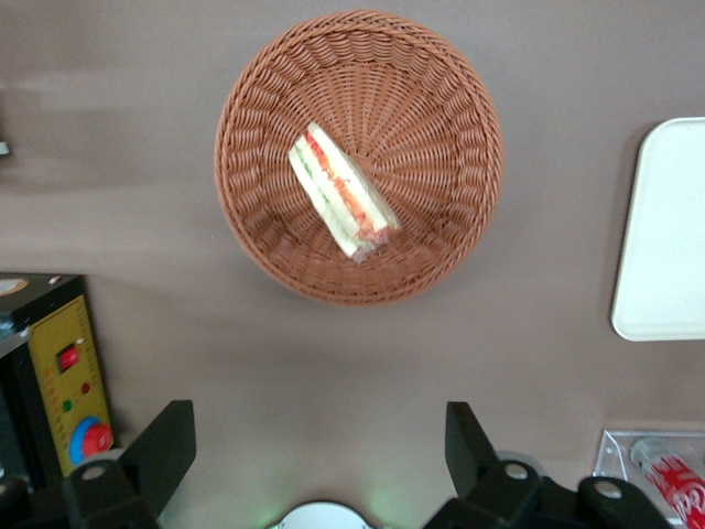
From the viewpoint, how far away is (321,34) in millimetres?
396

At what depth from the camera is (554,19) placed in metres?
0.433

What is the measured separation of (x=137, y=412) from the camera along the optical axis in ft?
1.993

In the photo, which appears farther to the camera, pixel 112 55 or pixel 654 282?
pixel 654 282

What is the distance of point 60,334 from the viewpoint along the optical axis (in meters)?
0.490

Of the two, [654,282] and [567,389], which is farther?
[567,389]

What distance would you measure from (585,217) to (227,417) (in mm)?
538

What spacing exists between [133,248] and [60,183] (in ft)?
0.359

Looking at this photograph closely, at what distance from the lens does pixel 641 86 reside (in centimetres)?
45.1

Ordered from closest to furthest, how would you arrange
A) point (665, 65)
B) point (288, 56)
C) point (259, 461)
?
point (288, 56), point (665, 65), point (259, 461)

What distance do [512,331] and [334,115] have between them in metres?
0.345

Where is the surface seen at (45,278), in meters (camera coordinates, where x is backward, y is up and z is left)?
(-0.516, -0.010, 0.377)

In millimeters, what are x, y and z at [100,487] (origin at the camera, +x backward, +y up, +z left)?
(-99, -51, 59)

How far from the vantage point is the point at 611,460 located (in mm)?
602

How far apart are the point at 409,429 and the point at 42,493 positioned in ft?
1.801

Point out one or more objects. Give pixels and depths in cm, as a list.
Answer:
- yellow control box [66,375]: 50.2 cm
- basket [441,109]: 45.4 cm

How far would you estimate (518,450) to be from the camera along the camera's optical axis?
2.005 ft

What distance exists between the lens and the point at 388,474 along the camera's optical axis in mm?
632
